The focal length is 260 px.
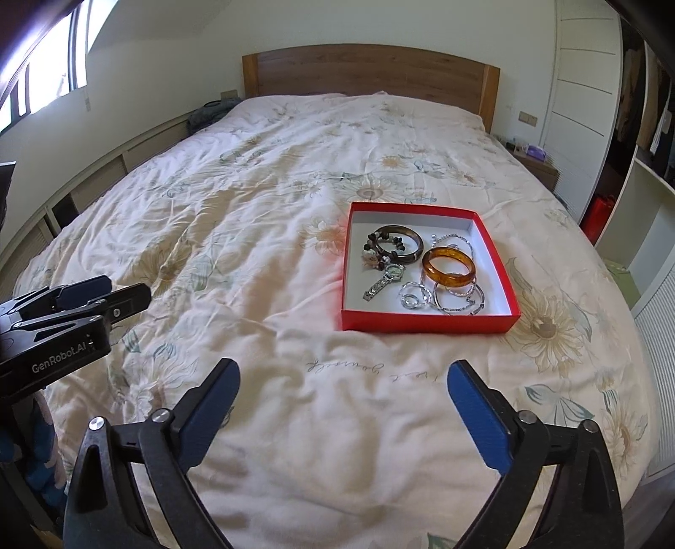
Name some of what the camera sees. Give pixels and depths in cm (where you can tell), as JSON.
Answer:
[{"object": "red tray", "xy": [428, 325], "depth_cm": 26.0}, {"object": "wooden headboard", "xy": [371, 76], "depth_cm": 134.1}, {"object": "silver watch", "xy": [384, 281], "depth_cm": 32.7}, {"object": "silver chain", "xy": [453, 243]}, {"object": "dark brown bangle", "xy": [400, 241]}, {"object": "amber bangle", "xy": [449, 265]}]

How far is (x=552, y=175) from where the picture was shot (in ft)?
4.06

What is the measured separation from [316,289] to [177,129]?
6.771 feet

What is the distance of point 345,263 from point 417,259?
11.3cm

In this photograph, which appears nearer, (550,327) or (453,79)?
(550,327)

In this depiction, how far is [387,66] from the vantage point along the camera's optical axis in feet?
4.16

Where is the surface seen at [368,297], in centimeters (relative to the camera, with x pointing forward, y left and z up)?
(30.9, -2.9, -1.1)

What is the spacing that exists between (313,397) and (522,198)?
62.6cm

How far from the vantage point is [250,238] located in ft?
1.28

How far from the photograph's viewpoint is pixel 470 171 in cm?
60.8

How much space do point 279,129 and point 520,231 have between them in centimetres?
93.8

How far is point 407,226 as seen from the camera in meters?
0.40

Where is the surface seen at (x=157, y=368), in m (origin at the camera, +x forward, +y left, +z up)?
(0.223, 0.205, -0.088)

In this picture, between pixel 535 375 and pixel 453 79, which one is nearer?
pixel 535 375

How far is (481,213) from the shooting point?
0.44m

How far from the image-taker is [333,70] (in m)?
1.34

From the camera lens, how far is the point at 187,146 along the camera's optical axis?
0.88 m

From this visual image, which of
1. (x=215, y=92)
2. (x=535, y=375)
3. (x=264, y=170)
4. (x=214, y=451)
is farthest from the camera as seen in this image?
(x=215, y=92)
